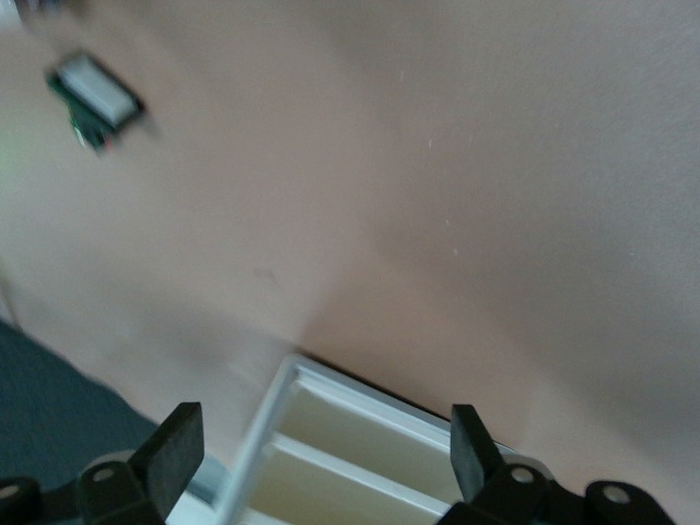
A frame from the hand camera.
1. Guess how far the spot at pixel (x=451, y=323) is from the lens. Use metres. Leave out the unit.
0.359
2. In this picture, how far from the camera is the spot at pixel (x=98, y=322)? Use metres. Leave out the unit.
0.549
3. Judging by depth only, is the spot at pixel (x=271, y=264) nearer to the viewer than the spot at pixel (x=373, y=213)?
no
4. Give the depth of the spot at pixel (x=617, y=251) relative to the camera. Use metres. Leave out the unit.
0.265
